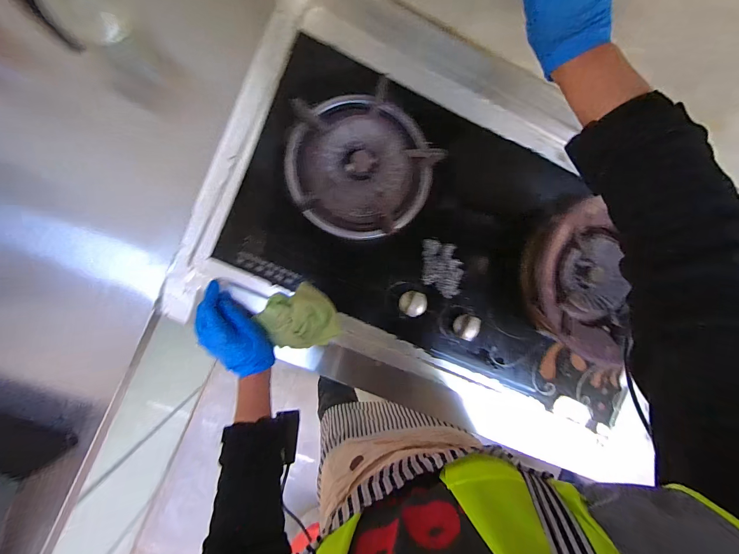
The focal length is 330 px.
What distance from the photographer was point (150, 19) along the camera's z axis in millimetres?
507

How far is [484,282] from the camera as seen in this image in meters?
0.545

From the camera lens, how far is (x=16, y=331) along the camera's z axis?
0.520 metres

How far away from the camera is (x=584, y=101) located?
308 mm

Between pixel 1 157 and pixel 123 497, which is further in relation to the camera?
pixel 123 497

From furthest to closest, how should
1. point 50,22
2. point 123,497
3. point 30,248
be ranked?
point 123,497 > point 30,248 > point 50,22

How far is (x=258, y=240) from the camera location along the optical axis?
19.50 inches

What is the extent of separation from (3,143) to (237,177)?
66.2cm

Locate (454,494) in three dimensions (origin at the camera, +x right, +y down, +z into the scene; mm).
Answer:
(67, 170, 257)

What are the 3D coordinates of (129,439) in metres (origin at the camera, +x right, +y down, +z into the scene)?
(-0.649, 0.439, 0.891)

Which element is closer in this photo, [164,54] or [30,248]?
[164,54]

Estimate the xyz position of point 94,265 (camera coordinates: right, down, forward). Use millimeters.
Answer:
(-569, -23, 681)

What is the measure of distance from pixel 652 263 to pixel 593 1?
0.239 meters

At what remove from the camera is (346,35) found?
0.495 m

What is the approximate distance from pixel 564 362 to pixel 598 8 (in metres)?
0.465

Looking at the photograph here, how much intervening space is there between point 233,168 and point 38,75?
1.211 ft

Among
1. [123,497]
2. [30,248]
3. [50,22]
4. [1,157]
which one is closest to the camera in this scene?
[50,22]

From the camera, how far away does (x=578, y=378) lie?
21.22 inches

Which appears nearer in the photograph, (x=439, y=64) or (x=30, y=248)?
(x=439, y=64)

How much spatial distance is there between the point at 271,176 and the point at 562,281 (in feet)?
1.534

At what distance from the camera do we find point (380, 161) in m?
0.470

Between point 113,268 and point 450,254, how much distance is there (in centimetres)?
71.0

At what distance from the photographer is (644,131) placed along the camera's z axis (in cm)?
26.4
